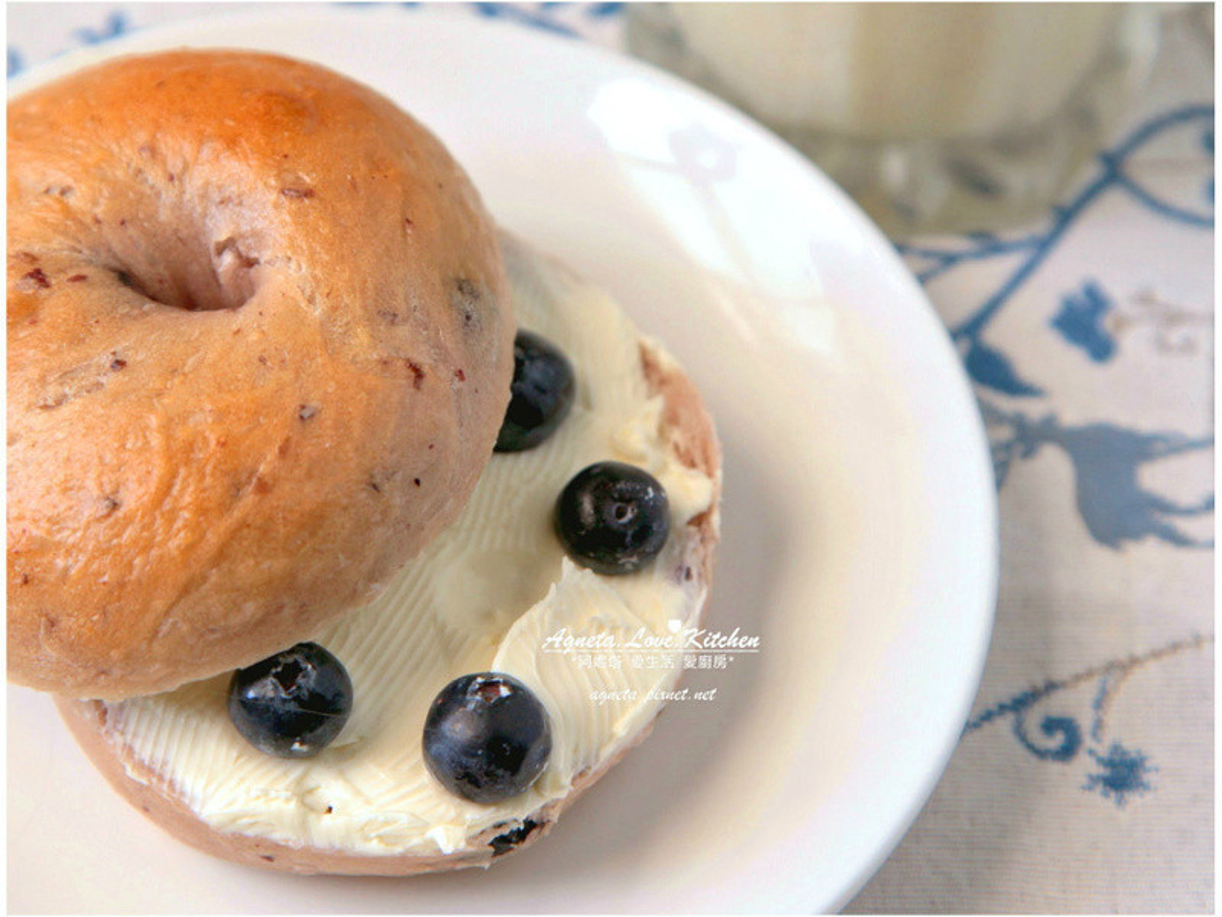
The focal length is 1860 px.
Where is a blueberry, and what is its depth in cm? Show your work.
Pixel: (486, 737)
Edge pixels: (483, 801), (491, 673)
Apparent size = sqrt((491 - 483)**2 + (801 - 673)**2) = 128 px
True size ~ 1.6 cm
Distance = focal length * true size / apparent size = 1860 * 1.6 / 128 = 23.2 cm
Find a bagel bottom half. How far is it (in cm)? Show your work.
Pixel: (455, 636)
Edge pixels: (222, 856), (703, 411)
Apparent size = sqrt((703 - 222)**2 + (856 - 411)**2) = 655 px
True size ~ 8.5 cm
Distance = focal length * true size / apparent size = 1860 * 8.5 / 655 = 24.1 cm
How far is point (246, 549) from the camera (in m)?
0.22
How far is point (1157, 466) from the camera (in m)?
0.30
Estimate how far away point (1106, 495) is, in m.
0.30
